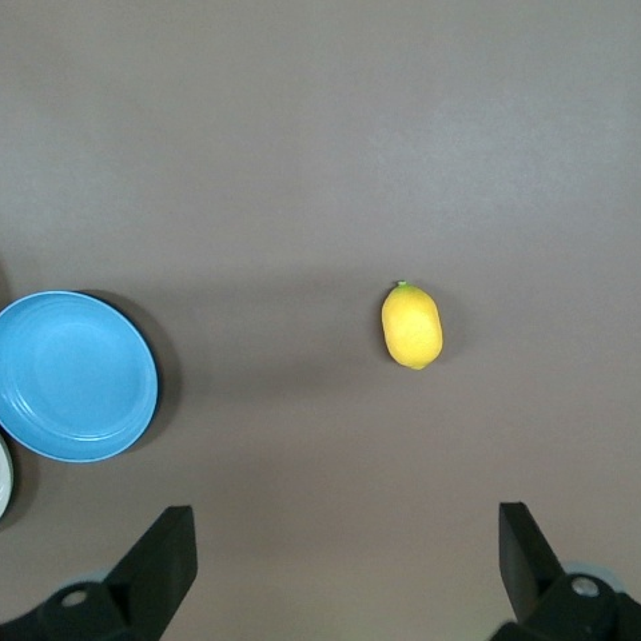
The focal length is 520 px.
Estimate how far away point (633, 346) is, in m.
0.570
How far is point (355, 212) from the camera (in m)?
0.548
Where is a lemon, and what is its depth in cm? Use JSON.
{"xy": [410, 313], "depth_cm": 51.5}
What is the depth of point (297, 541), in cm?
63.3
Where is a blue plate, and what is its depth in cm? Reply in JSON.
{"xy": [66, 366], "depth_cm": 58.4}
